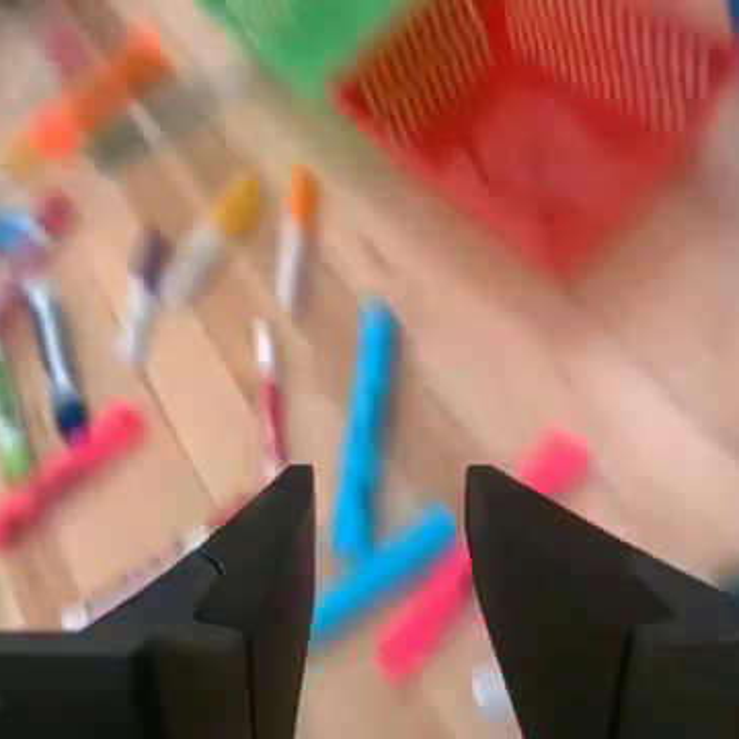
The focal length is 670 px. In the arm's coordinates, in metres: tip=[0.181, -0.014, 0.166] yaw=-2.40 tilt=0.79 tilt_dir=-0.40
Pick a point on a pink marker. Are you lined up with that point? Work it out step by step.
Pink marker: at (111, 438)
Where the gripper would land, going straight down: (530, 560)
Gap right in the picture ≈ -0.220 m
Gap up in the picture ≈ 0.071 m
Picture right, in the arm's axes = (cos(yaw), sin(yaw)) = (cos(-2.40), sin(-2.40)) = (-0.737, -0.675)
Picture up, in the arm's axes = (-sin(yaw), cos(yaw)) = (0.675, -0.737)
Move = gap right × picture right + gap up × picture up = -0.220 × (-0.737, -0.675) + 0.071 × (0.675, -0.737) = (0.210, 0.096) m
New position = tip + move = (0.181, -0.014) + (0.210, 0.096) = (0.391, 0.082) m
Distance to move = √(0.210² + 0.096²) = 0.231 m
Lined up (within 0.02 m)? 0.231 ≥ 0.02, so no
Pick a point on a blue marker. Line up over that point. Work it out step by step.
Blue marker: at (376, 335)
Where the gripper would land, going straight down: (530, 560)
Gap right in the picture ≈ -0.061 m
Gap up in the picture ≈ 0.106 m
Picture right, in the arm's axes = (cos(yaw), sin(yaw)) = (cos(-2.40), sin(-2.40)) = (-0.737, -0.675)
Picture up, in the arm's axes = (-sin(yaw), cos(yaw)) = (0.675, -0.737)
Move = gap right × picture right + gap up × picture up = -0.061 × (-0.737, -0.675) + 0.106 × (0.675, -0.737) = (0.117, -0.037) m
New position = tip + move = (0.181, -0.014) + (0.117, -0.037) = (0.298, -0.051) m
Distance to move = √(0.117² + (-0.037)²) = 0.123 m
Already lined up (within 0.02 m)? 0.123 ≥ 0.02, so no
